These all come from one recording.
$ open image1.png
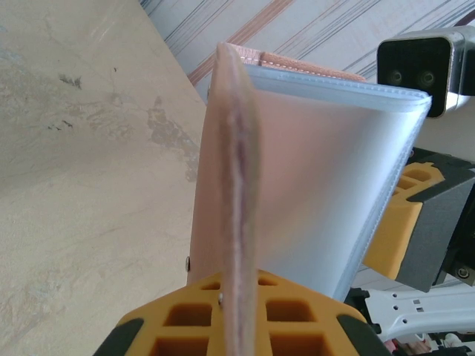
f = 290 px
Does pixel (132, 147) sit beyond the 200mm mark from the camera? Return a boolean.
true
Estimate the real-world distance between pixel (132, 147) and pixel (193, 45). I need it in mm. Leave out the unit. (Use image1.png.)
405
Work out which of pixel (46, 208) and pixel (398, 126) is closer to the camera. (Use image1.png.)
pixel (398, 126)
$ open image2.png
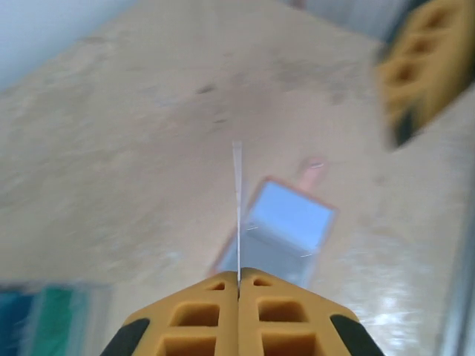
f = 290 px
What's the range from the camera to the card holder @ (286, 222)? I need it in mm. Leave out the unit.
373
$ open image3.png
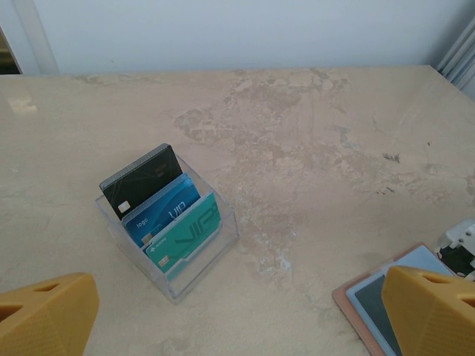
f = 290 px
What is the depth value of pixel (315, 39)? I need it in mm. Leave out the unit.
645
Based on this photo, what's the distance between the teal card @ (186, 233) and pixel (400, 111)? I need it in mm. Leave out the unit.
506
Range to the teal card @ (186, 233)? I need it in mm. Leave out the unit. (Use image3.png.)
301
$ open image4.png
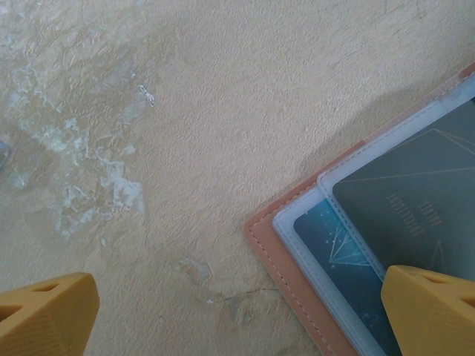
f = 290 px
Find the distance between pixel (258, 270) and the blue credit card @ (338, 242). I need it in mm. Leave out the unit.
32
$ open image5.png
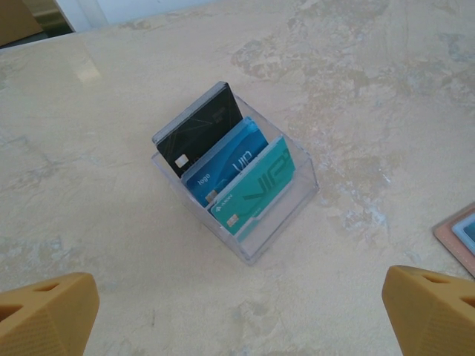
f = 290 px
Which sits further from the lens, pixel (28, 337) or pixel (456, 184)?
pixel (456, 184)
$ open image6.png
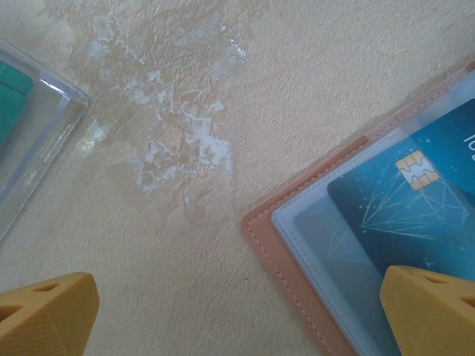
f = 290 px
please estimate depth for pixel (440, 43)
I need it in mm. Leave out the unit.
109
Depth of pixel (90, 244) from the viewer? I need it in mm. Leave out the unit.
121
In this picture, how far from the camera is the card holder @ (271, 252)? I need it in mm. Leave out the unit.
110
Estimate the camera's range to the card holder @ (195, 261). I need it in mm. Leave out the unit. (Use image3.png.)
308
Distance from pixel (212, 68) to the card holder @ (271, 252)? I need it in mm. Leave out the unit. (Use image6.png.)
79
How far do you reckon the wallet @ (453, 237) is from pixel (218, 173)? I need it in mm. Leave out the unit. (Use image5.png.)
220
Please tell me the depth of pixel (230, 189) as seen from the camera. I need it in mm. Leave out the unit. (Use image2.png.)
397
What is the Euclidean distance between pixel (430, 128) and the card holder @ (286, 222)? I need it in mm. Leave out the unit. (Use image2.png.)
309
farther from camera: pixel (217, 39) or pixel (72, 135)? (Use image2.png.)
pixel (217, 39)
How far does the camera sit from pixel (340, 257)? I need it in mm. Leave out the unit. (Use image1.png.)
103
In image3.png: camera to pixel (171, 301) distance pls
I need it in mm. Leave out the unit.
293
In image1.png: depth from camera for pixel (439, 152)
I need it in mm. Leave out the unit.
161
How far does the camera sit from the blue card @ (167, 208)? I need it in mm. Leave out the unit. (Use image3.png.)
302
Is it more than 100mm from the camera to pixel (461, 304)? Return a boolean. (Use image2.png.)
true
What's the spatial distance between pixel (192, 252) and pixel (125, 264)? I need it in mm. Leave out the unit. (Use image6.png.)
29
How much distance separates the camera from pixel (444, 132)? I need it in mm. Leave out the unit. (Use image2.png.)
470
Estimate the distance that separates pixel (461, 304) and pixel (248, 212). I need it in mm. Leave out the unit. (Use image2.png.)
272
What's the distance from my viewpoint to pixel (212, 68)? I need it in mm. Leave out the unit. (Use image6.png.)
122
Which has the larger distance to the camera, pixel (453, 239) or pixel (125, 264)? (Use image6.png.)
pixel (125, 264)
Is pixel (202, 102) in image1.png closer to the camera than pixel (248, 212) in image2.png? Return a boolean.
false
